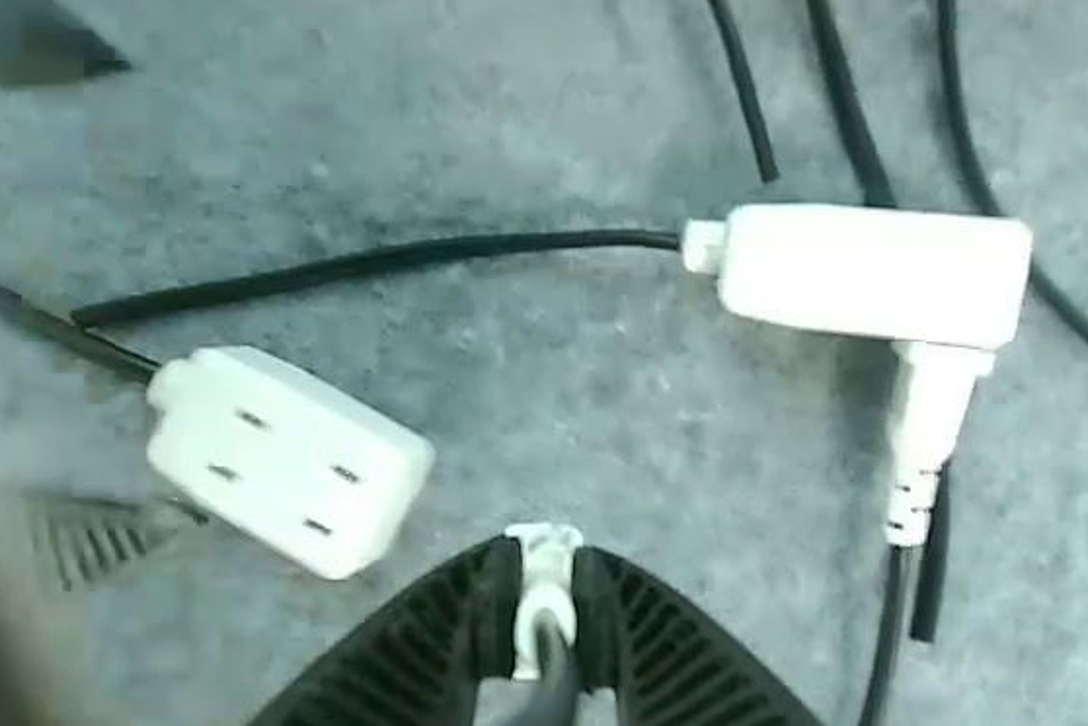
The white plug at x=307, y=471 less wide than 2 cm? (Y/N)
N
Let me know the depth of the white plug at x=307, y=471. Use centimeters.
16.9 cm
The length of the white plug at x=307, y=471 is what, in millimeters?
57 mm
